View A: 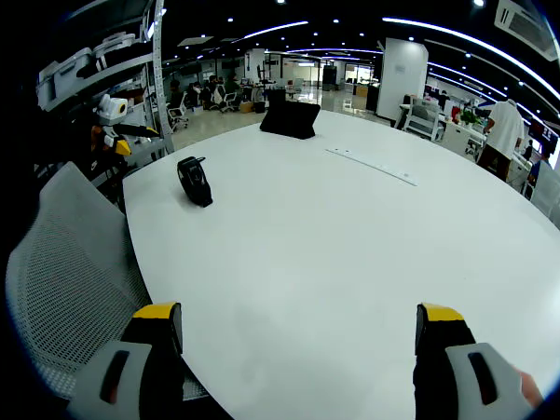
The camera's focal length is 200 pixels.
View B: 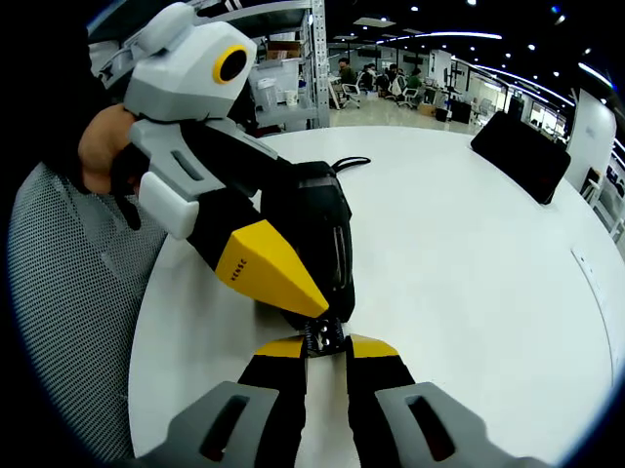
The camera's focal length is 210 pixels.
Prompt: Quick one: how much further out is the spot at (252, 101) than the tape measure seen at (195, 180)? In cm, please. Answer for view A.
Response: About 437.4cm further away.

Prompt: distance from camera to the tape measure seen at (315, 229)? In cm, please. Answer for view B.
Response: Roughly 9.3cm from the viewpoint.

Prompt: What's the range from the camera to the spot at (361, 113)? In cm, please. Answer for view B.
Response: That's 343.1cm.

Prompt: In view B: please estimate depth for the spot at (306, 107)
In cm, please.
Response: 82.6cm from the camera.

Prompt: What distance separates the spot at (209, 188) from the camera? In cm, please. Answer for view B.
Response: That's 7.3cm.

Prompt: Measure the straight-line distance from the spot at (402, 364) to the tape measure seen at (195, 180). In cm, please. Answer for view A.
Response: Approximately 45.0cm.

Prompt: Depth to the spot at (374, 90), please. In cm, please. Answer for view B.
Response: Looks like 425.2cm.

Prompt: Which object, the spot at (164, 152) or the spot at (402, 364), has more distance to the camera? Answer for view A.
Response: The more distant is the spot at (164, 152).

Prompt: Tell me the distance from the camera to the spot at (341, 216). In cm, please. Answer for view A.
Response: 35.0cm from the camera.

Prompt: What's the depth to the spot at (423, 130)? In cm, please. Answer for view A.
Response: Looks like 213.8cm.

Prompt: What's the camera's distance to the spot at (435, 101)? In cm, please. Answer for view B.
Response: I'd estimate 343.4cm.

